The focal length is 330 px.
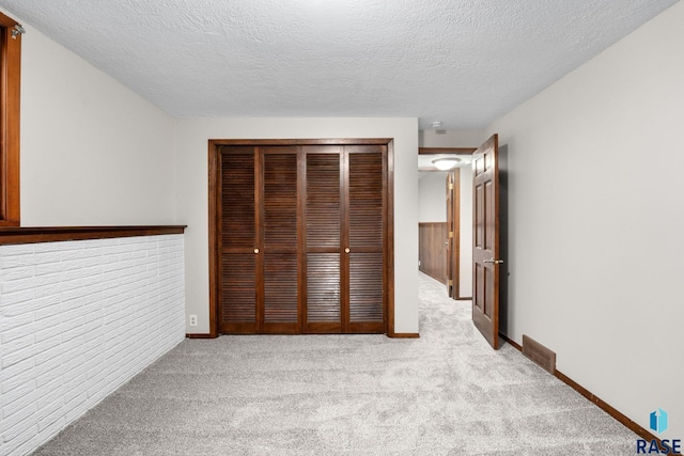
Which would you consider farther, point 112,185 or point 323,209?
point 323,209

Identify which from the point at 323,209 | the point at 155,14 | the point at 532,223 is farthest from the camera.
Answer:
the point at 323,209

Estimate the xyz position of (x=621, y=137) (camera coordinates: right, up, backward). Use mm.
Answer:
(1684, 547, -2008)

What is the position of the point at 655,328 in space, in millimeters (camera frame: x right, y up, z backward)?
(1681, -538, -1786)

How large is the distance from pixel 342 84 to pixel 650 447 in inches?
115

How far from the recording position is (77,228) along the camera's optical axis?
203 centimetres

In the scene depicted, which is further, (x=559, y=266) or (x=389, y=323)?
(x=389, y=323)

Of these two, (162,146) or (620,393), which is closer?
(620,393)

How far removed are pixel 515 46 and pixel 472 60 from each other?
0.85 ft

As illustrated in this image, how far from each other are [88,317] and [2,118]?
4.05ft

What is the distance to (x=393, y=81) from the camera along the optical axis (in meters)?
2.54

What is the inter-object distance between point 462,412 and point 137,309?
8.27 feet

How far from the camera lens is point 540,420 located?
6.57 ft

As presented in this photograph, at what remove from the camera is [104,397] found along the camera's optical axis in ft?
7.48

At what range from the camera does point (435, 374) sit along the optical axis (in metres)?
2.62

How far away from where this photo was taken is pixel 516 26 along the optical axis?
182 centimetres

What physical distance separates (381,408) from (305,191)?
2148 mm

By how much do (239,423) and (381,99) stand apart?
265 centimetres

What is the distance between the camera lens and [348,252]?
3.50 metres

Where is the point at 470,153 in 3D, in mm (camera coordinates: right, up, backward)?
(1508, 876, -3902)

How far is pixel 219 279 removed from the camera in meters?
3.51

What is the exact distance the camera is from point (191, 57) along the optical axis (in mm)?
2174

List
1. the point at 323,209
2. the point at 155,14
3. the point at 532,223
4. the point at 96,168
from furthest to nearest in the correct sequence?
the point at 323,209 → the point at 532,223 → the point at 96,168 → the point at 155,14
